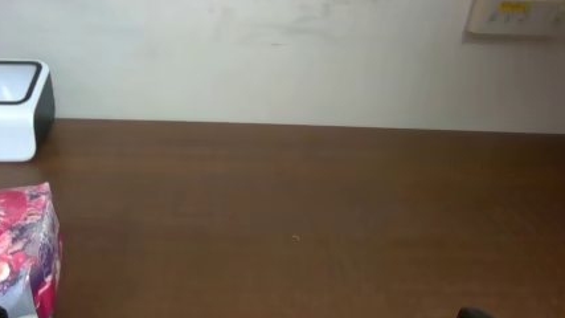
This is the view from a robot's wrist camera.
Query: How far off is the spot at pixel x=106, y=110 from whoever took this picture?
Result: About 59.9 cm.
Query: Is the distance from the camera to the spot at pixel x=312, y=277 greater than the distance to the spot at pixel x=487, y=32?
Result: No.
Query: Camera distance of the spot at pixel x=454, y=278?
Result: About 37.8 cm.
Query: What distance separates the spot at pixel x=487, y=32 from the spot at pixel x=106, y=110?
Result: About 54.0 cm.
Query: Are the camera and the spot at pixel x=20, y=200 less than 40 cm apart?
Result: Yes.
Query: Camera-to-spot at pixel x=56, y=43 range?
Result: About 54.7 cm.
